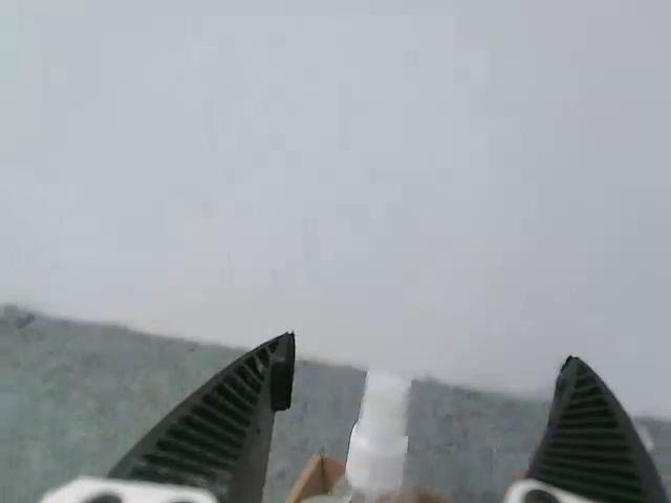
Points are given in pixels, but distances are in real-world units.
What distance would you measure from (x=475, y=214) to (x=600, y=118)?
0.098m

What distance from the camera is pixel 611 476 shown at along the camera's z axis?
0.082 metres

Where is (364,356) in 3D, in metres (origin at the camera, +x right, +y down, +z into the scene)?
(0.017, 0.092, 0.418)

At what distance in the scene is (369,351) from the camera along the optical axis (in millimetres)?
415

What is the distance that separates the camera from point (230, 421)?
0.088 m

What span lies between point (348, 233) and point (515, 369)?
17.7cm

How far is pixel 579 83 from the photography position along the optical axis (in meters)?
0.293

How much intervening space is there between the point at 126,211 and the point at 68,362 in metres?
0.144

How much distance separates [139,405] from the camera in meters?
0.377

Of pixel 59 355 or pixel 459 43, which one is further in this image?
pixel 59 355

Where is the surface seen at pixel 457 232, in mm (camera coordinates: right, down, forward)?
(84, -15, 353)

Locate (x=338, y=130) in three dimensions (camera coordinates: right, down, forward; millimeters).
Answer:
(-5, -88, 341)

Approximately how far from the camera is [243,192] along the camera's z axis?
0.379 m

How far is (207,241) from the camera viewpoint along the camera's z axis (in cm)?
40.7

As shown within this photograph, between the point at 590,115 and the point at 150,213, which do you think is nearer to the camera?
the point at 590,115

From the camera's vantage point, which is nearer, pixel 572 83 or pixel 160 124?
pixel 572 83

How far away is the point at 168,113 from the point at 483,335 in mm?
304

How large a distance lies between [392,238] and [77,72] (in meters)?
0.275

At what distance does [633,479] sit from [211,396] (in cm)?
7.8

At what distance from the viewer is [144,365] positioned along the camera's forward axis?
0.419m

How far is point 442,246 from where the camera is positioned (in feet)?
1.184
